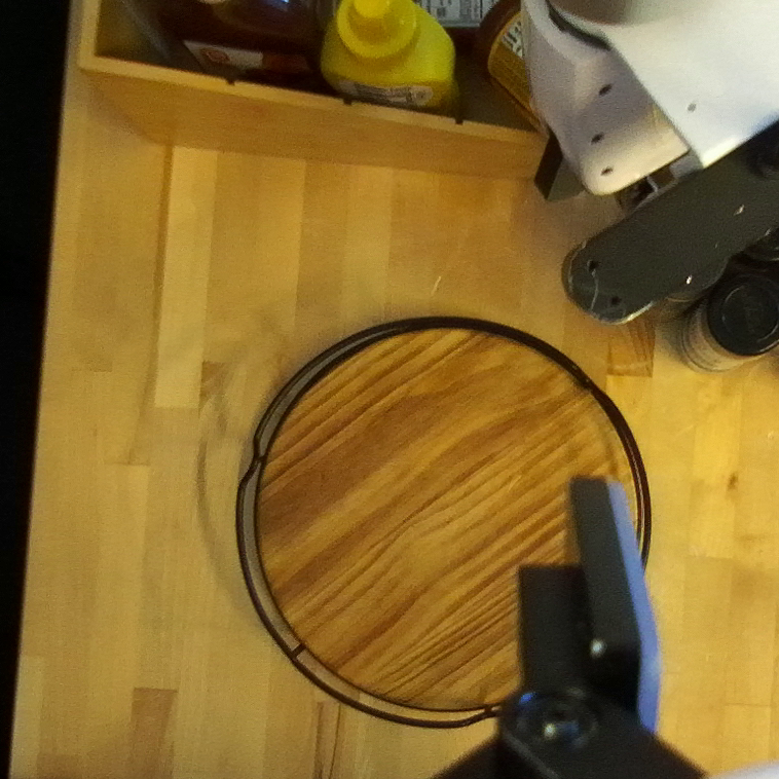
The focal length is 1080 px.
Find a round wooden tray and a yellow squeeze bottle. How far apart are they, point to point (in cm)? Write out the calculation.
Round wooden tray: at (428, 436), depth ≈ 64.8 cm
Yellow squeeze bottle: at (386, 43), depth ≈ 53.5 cm
Gap in the image plane ≈ 19.5 cm
Depth gap = 64.8 - 53.5 = 11.3 cm
Straight-line distance = sqrt(gap in the image plane^2 + depth gap^2) = sqrt(19.5^2 + 11.3^2) = 22.5 cm
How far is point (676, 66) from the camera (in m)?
0.353
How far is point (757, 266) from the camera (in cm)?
57.2
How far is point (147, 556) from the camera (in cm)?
67.5
